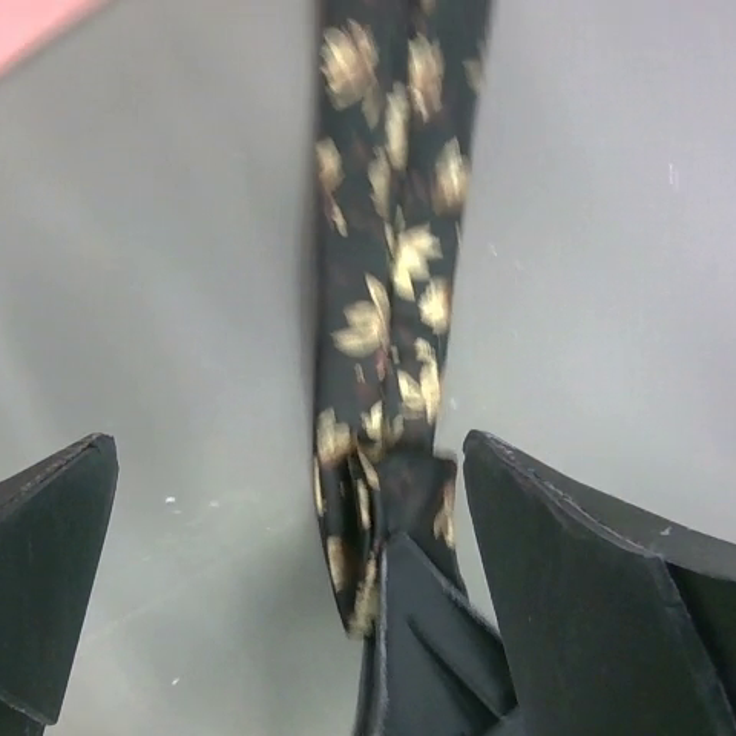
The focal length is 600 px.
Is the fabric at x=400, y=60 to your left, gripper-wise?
Nope
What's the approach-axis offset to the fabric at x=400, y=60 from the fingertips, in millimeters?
About 211 mm
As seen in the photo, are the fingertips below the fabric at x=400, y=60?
Yep
